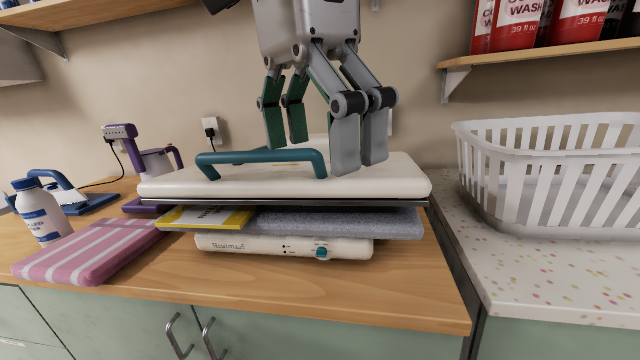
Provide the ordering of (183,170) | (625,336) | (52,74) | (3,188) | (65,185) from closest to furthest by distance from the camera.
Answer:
(625,336) < (183,170) < (65,185) < (52,74) < (3,188)

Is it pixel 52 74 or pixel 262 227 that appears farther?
pixel 52 74

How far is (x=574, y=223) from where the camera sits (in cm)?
45.9

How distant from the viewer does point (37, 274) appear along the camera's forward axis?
488 millimetres

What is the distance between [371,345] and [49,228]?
2.769ft

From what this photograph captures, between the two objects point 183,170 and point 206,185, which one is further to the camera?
point 183,170

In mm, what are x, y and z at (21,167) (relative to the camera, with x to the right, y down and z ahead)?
(-1727, -72, 1349)

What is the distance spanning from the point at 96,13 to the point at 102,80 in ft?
0.97

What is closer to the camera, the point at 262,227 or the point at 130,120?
the point at 262,227

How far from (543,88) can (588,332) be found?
0.71 metres

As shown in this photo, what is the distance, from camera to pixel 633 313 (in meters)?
0.33

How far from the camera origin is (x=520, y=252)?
0.46 m

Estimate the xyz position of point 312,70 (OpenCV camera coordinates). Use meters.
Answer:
(-0.005, -0.074, 0.158)

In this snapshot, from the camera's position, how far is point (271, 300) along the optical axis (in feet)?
1.34

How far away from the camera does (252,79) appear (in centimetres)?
90.4

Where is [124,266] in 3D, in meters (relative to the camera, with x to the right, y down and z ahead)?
(-0.444, 0.197, 0.529)

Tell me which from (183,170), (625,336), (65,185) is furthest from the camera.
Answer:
(65,185)

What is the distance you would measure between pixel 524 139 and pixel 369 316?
2.258 ft

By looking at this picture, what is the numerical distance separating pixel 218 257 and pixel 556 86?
3.613 feet

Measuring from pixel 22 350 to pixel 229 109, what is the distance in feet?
3.40

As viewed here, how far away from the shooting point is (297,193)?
41.9 cm

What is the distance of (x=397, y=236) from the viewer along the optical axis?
0.42 metres

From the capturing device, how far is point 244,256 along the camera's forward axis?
52.4cm
